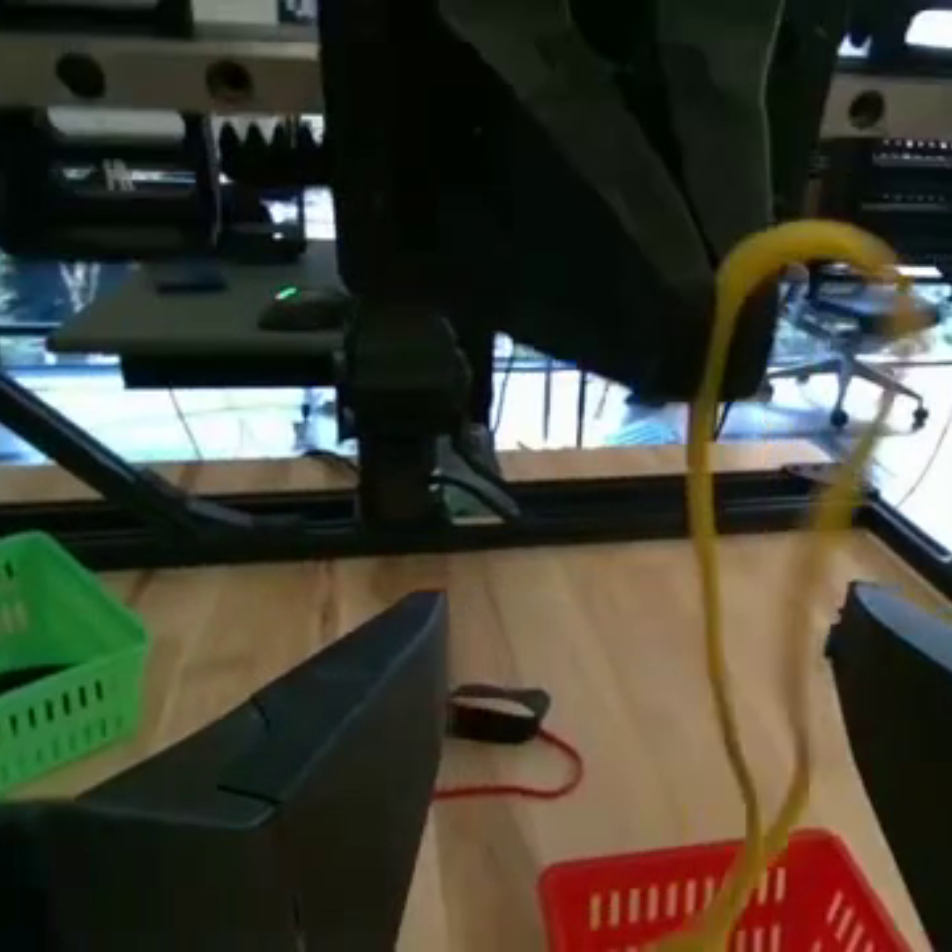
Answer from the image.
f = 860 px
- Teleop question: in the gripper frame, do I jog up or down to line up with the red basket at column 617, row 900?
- down
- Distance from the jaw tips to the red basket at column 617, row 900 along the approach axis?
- 134 millimeters
